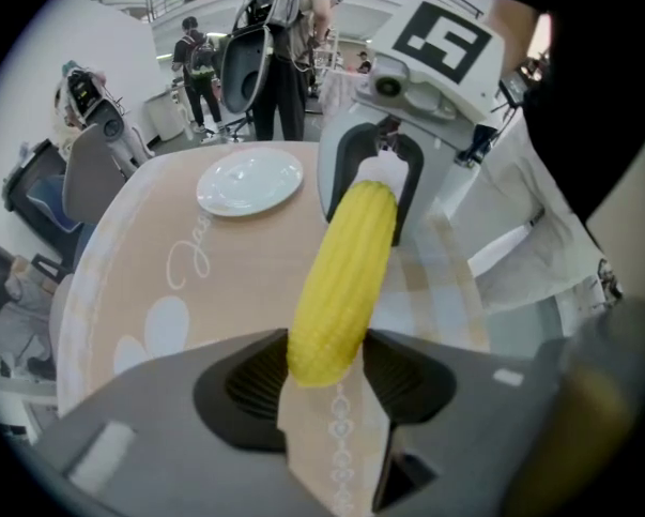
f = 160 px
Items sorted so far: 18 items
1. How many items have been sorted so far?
18 items have been sorted so far.
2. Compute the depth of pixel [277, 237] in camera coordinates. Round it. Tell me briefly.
Looks like 17 cm.
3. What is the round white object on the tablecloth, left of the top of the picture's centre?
A white plate
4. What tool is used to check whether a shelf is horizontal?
A spirit level
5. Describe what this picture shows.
A gripper holds a yellow corn cob above a cloth-covered surface with a white plate on it, while another gripper is at the cob's far end and people stand in the background.
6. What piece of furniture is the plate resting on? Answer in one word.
Table
